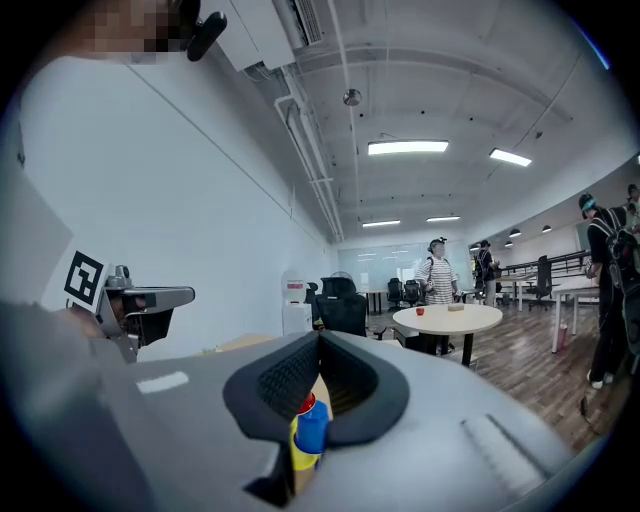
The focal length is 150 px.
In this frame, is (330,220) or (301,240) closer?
(301,240)

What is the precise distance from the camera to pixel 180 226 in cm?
67.3

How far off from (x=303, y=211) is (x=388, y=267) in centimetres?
365.7

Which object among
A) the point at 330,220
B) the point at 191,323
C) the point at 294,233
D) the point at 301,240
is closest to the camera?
the point at 191,323

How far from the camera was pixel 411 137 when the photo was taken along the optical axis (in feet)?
7.243

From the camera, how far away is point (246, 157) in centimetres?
127.7

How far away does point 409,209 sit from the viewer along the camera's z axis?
4.794 metres

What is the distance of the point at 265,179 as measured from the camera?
1.626m

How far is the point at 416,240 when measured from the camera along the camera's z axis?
487.0 centimetres

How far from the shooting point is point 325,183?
2401mm

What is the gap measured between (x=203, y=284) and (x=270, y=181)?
147.8 cm

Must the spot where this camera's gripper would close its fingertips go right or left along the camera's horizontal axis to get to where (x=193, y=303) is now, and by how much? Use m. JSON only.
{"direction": "left", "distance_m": 0.731}

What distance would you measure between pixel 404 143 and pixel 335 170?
1.999 meters

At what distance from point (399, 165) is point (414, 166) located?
1.329 ft

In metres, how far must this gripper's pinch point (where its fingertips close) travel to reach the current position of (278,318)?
1.755

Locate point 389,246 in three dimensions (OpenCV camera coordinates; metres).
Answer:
(2.487, -0.365, 5.090)

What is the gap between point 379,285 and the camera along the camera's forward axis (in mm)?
5039

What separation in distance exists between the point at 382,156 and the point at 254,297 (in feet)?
11.788

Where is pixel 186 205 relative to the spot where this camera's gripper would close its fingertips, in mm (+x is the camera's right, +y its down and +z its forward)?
(-794, -362, 602)

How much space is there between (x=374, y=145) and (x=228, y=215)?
1951 mm

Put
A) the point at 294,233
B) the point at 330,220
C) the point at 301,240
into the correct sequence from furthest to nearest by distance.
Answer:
the point at 330,220, the point at 301,240, the point at 294,233

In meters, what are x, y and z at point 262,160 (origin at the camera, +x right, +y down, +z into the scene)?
(-0.685, -1.155, 1.568)

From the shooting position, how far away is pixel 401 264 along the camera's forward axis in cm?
493.6

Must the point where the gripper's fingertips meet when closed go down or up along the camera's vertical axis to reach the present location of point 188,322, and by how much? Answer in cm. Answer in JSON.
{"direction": "down", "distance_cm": 31.9}

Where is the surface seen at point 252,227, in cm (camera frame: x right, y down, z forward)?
(-64.8, -28.2, 137.1)

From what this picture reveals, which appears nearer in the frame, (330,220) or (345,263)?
(330,220)

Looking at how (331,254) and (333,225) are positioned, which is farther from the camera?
(331,254)
